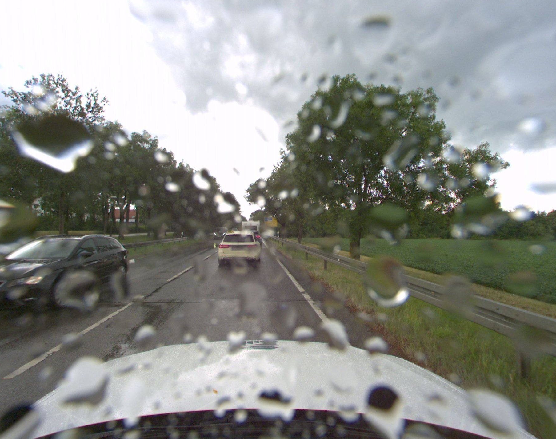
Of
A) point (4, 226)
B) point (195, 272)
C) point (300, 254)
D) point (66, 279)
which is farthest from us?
point (4, 226)

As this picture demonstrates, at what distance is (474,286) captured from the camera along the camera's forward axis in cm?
1492

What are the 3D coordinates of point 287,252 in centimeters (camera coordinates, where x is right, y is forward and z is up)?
(45, 1867, -202)

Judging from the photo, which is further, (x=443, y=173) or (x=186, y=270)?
(x=443, y=173)

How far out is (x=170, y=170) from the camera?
34723 mm

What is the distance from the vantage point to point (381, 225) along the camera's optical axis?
1321 centimetres

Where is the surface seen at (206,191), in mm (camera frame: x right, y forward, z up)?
(-10787, 43233, 4089)

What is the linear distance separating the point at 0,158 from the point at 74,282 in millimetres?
20469

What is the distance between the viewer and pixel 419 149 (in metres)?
12.3

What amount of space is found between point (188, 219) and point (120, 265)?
122 ft

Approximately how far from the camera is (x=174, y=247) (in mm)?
25318

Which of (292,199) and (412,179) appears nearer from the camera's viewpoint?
(412,179)

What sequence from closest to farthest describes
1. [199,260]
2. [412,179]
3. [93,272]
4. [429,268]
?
[93,272] < [412,179] < [199,260] < [429,268]

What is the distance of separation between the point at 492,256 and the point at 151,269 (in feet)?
106

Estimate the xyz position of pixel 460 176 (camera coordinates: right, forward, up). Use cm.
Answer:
(752, 1345, 176)

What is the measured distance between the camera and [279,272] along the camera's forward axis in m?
10.6

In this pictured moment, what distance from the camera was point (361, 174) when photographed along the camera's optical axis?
1587 cm

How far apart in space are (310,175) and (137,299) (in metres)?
11.2

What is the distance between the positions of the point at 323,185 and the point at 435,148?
489cm

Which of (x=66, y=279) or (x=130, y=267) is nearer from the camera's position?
(x=66, y=279)

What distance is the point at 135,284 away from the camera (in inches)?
321

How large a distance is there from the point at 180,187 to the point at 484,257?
36332 mm

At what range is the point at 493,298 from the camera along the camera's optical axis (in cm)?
1173
